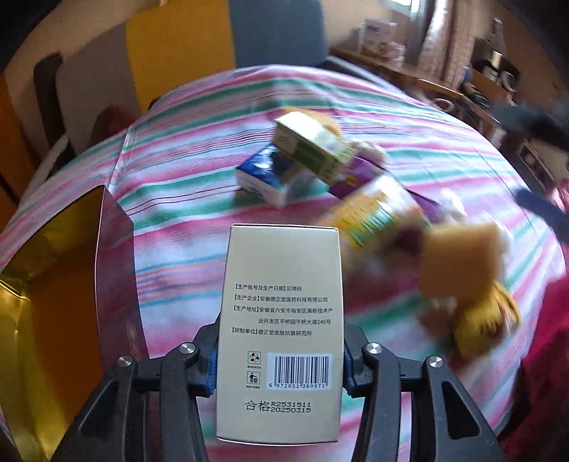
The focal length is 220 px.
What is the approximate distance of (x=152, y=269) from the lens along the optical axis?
0.526 ft

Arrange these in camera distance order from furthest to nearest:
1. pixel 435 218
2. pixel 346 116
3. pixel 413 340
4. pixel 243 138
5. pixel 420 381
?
pixel 346 116 → pixel 243 138 → pixel 435 218 → pixel 413 340 → pixel 420 381

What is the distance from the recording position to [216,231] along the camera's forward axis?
18.2 centimetres

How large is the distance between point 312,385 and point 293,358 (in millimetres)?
14

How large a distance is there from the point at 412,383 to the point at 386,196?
0.422 feet

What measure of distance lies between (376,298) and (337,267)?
8.5cm

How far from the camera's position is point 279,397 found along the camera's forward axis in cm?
7.0

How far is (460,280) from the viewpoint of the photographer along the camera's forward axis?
0.119m

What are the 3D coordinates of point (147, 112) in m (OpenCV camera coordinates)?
(-0.263, -0.270, 0.312)

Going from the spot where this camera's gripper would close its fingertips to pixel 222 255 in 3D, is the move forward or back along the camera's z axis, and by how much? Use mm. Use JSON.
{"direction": "forward", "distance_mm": 40}

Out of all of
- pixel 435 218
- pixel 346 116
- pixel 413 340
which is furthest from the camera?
pixel 346 116

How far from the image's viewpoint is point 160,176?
0.220 metres

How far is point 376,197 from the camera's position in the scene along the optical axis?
14.8cm

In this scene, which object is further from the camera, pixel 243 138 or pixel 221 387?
pixel 243 138

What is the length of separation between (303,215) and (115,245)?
16.1 centimetres

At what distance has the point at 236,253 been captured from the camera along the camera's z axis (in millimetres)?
97

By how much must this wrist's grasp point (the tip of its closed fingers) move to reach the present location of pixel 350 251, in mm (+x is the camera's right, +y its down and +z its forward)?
(49, -33, 15)

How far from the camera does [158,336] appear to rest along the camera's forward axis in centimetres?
13.3

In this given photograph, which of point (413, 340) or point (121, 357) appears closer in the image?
point (121, 357)

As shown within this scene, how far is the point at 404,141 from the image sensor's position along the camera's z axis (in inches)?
10.76

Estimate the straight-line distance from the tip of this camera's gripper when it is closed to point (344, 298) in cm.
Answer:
5.3

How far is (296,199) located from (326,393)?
0.168 metres

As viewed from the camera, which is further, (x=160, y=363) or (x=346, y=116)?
(x=346, y=116)

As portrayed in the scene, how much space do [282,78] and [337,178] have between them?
0.792ft

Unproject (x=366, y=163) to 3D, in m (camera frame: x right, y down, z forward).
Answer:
(0.083, -0.082, 0.188)

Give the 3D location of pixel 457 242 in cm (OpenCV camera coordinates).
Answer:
(12.7, -0.4, 11.9)

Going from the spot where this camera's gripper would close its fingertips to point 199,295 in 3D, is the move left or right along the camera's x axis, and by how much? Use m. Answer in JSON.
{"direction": "left", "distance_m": 0.060}
